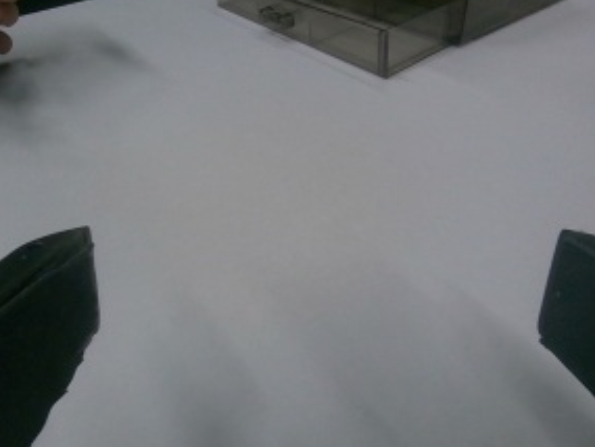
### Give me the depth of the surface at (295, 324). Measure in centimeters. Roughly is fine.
16

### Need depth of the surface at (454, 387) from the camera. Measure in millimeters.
145

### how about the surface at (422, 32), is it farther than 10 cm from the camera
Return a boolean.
true

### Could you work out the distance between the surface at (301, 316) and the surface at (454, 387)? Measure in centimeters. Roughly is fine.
6

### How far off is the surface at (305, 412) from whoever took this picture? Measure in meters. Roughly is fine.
0.14

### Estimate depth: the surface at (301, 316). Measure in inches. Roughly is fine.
7

